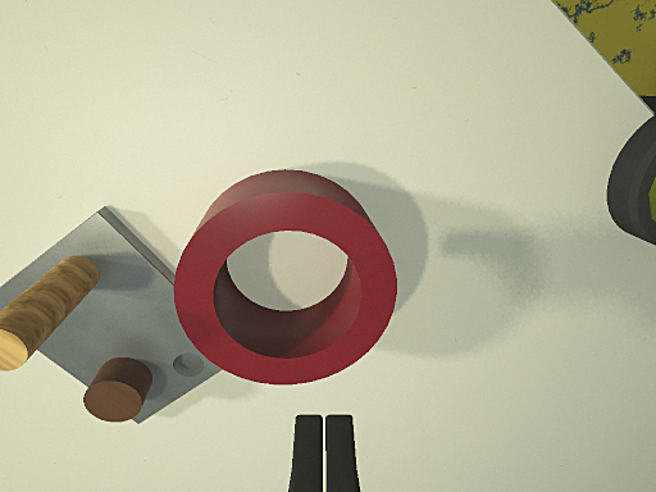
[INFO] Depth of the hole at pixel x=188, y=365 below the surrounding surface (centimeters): 0.8 cm
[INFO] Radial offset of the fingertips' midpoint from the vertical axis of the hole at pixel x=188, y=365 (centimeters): 11.0 cm
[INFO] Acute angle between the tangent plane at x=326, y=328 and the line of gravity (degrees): 0°
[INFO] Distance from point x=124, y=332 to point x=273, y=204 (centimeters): 14.0 cm
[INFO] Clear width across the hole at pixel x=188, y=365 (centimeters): 2.0 cm
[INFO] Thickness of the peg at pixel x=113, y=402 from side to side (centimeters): 3.3 cm
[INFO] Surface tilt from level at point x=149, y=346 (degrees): 0°
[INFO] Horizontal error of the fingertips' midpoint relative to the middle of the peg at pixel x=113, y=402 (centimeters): 14.5 cm
